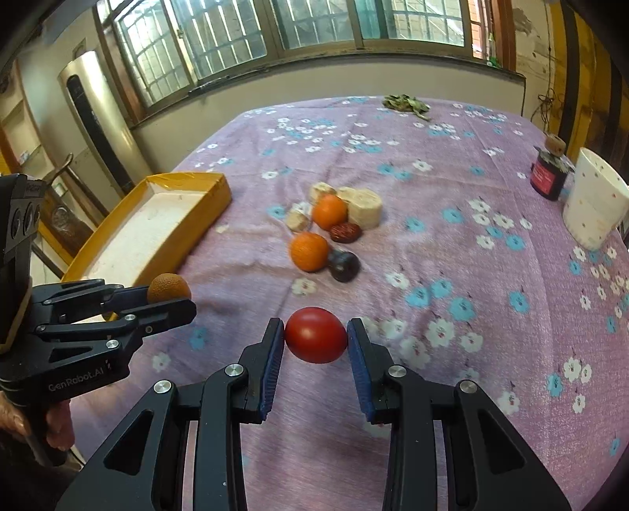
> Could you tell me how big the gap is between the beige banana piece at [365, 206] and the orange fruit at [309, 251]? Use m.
0.04
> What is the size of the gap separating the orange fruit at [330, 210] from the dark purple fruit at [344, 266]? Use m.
0.04
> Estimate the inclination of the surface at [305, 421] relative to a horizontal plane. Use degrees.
0
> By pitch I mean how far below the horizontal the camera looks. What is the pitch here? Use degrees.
49
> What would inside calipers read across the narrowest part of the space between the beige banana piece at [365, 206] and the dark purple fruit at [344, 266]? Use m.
0.04
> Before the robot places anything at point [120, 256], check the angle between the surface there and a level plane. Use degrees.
3
